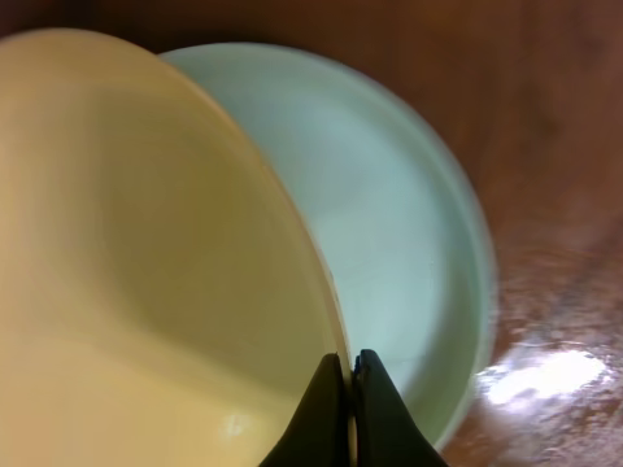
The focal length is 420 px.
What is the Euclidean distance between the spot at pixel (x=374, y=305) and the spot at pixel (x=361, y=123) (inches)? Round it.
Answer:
3 in
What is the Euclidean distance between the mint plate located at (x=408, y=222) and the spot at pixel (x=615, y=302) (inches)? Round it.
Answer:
4 in
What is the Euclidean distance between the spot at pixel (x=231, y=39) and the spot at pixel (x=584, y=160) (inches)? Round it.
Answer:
6 in
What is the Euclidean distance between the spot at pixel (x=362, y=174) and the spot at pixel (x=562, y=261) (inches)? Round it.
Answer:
4 in
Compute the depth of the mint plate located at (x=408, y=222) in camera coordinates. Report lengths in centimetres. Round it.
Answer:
17 cm
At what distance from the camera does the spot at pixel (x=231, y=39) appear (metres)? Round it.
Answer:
0.17 m
